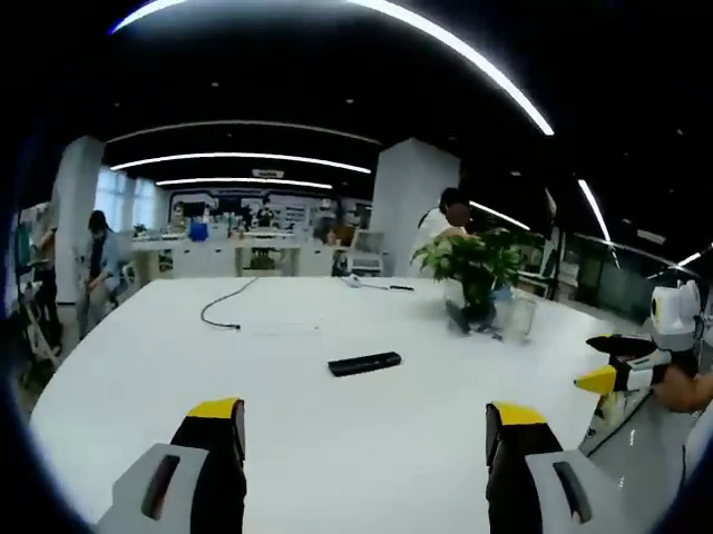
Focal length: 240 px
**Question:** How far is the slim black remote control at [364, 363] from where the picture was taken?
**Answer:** 43.8 cm.

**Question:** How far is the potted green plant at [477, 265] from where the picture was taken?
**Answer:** 68.5 cm.

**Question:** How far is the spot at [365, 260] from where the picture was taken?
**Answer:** 294.2 cm.

